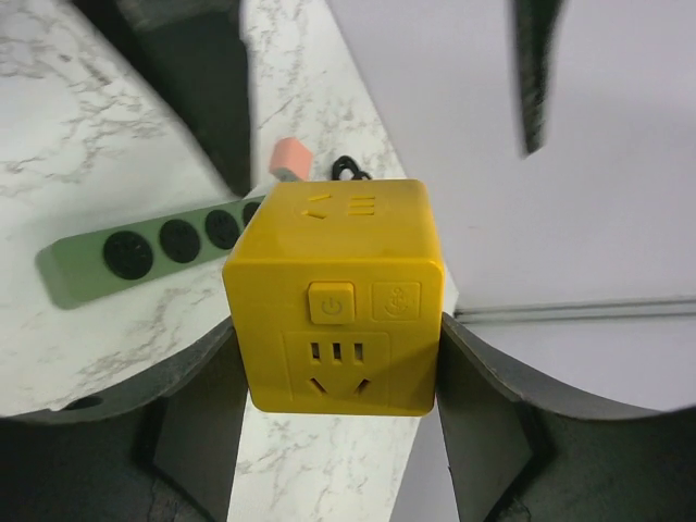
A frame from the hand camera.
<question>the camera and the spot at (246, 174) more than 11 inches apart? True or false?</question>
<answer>false</answer>
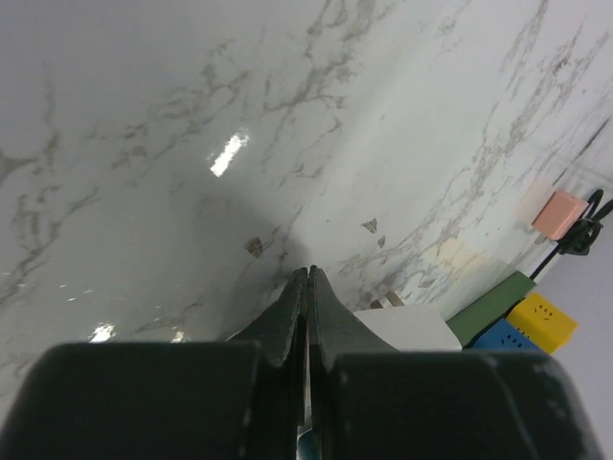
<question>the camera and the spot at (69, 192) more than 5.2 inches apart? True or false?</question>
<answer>false</answer>
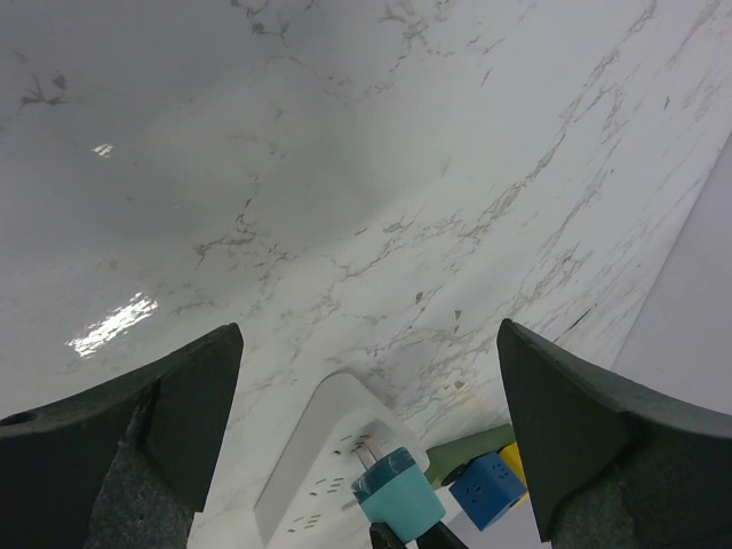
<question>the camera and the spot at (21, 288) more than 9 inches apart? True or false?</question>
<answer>false</answer>
